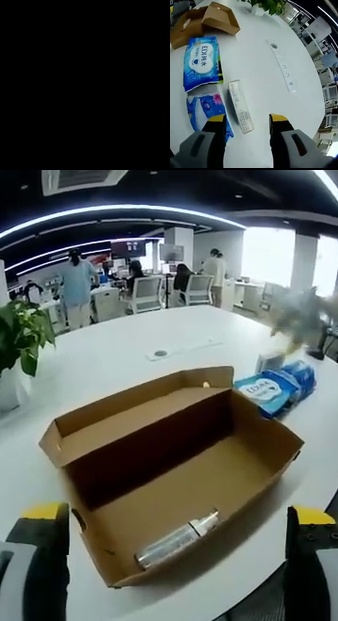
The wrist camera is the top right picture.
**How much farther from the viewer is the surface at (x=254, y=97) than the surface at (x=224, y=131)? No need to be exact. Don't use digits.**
Fifteen centimetres

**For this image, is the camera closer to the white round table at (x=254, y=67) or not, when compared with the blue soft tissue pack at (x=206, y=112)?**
No

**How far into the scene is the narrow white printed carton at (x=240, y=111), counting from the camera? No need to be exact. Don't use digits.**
Fourteen centimetres

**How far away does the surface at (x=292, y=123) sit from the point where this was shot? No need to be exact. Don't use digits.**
Twenty-six centimetres

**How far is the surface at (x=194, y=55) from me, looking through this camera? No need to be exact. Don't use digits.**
Fifteen centimetres

